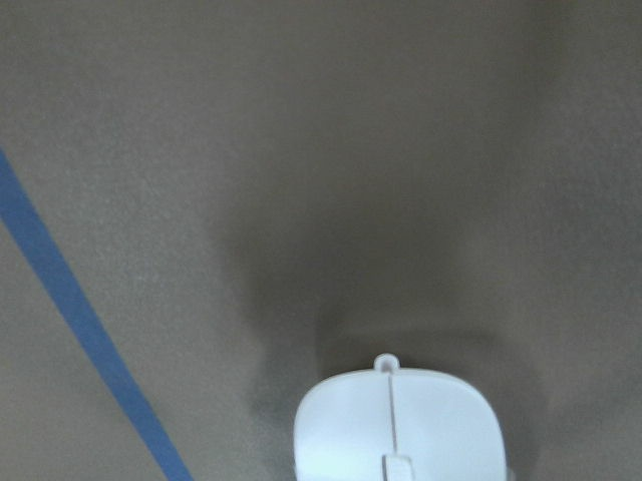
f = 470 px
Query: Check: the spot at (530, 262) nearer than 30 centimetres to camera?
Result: yes
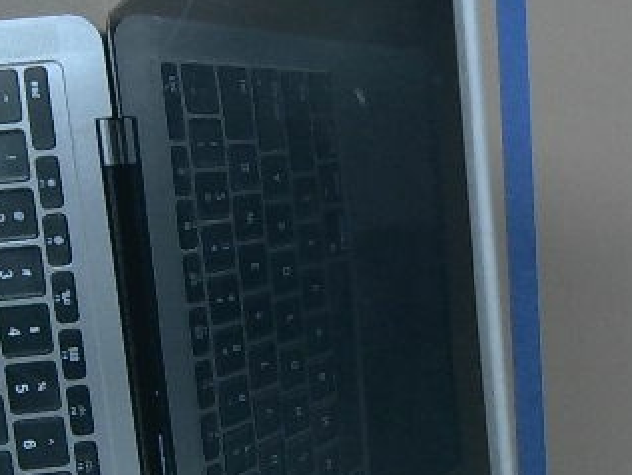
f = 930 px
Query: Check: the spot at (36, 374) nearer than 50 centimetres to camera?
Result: yes
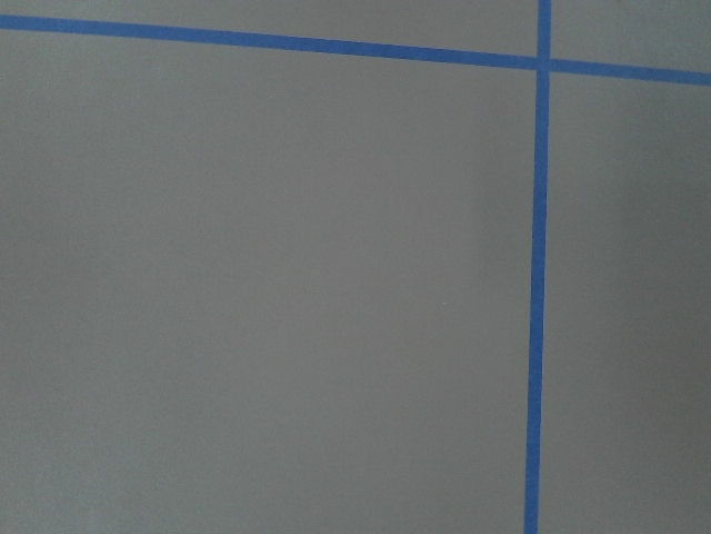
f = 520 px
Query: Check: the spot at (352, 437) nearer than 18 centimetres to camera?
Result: no
